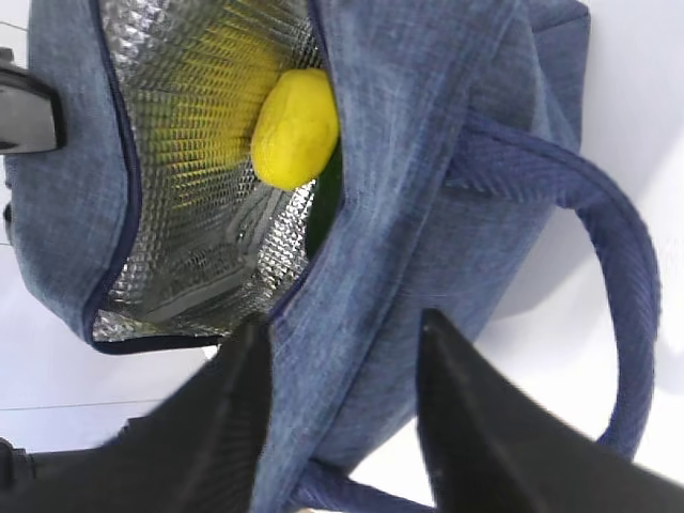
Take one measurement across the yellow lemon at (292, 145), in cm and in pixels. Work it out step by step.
True size ≈ 7.0 cm
Endpoints: (279, 188), (316, 69)
Size in pixels = √((316 − 279)² + (188 − 69)²) = 125 px
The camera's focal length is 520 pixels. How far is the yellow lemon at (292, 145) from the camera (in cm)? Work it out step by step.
Depth = focal length × true size ÷ size in pixels = 520 × 7.0 ÷ 125 = 29.1 cm
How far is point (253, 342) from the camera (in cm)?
10.0
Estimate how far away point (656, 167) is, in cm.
22.4
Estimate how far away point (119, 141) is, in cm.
19.0
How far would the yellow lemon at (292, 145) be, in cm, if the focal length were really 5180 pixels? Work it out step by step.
Depth = focal length × true size ÷ size in pixels = 5180 × 7.0 ÷ 125 = 290.1 cm
